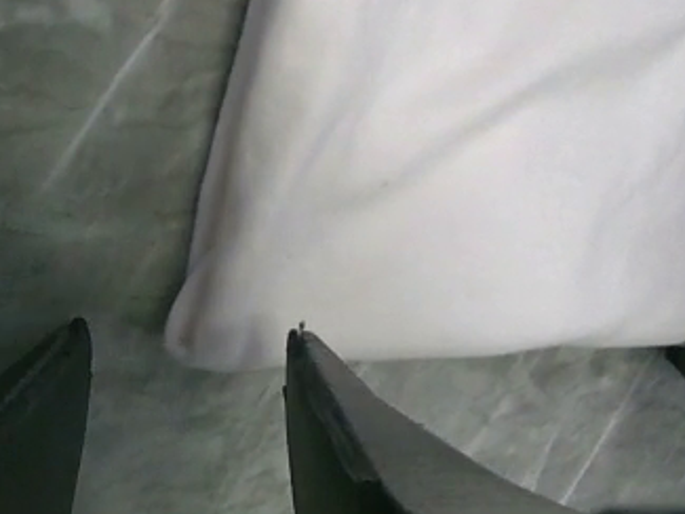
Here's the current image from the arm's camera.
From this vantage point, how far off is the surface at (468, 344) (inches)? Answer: 8.2 in
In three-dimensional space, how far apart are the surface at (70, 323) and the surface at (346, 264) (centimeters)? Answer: 6.0 cm
